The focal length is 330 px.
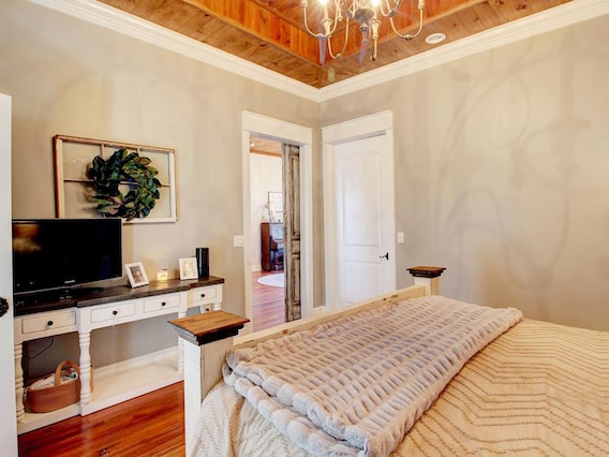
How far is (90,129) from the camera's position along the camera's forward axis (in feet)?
8.34

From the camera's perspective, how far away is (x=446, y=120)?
10.1 ft

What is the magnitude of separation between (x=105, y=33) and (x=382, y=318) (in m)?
2.87

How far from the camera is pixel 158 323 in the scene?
114 inches

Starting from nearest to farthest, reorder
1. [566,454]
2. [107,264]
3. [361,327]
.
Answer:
1. [566,454]
2. [361,327]
3. [107,264]

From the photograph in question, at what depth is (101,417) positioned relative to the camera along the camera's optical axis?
2.17 metres

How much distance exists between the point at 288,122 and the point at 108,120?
73.0 inches

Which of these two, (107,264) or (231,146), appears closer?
(107,264)

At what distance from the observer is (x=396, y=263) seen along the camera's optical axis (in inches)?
136

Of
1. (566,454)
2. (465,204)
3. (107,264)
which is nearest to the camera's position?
(566,454)

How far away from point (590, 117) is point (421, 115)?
1319 mm

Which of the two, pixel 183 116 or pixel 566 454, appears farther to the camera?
pixel 183 116

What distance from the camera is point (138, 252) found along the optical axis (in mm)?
2752

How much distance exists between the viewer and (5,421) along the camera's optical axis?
172cm

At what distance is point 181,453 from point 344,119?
346cm

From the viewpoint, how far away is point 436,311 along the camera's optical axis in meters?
1.72

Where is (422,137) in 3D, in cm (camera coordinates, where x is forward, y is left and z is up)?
(325, -117, 89)

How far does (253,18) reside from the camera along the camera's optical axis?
2818 mm

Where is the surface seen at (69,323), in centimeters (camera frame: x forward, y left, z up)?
(217, 148, -60)

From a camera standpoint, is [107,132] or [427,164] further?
[427,164]

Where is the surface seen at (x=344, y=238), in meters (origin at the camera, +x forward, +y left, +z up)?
(4.03, -0.49, -0.12)

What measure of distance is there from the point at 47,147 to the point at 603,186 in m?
3.92

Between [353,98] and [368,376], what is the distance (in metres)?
3.44
